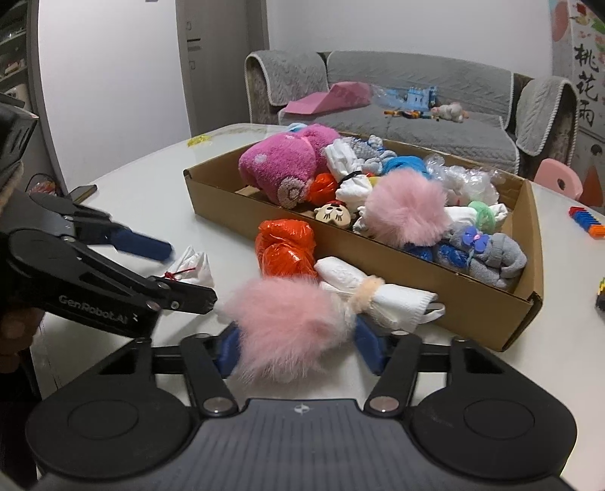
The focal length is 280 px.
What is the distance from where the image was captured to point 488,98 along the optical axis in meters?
1.07

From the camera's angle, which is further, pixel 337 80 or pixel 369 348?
pixel 337 80

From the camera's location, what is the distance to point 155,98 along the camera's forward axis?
1.26 m

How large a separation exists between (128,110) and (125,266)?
144.1 cm

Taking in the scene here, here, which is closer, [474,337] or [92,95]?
[474,337]

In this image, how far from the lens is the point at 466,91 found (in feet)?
3.72

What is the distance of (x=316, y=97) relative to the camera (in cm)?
135.0

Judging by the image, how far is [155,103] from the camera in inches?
50.00

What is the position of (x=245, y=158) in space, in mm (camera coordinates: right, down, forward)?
(-55, -99, 264)

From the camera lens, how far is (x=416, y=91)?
1.24 m

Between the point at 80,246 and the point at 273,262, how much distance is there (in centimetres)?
11.3

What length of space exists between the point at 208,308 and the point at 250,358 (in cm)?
7.2

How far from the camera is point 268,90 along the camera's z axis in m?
1.26

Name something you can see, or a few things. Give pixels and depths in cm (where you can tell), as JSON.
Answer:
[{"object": "phone", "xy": [83, 193], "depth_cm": 39.5}, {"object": "pink fluffy pompom", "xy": [287, 325], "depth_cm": 11.6}, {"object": "beige band", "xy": [373, 293]}]

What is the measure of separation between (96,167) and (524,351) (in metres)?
1.67

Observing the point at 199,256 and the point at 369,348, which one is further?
the point at 199,256

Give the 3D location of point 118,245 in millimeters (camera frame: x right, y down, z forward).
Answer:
(-136, -9, 178)

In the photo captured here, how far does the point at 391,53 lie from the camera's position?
1.29m
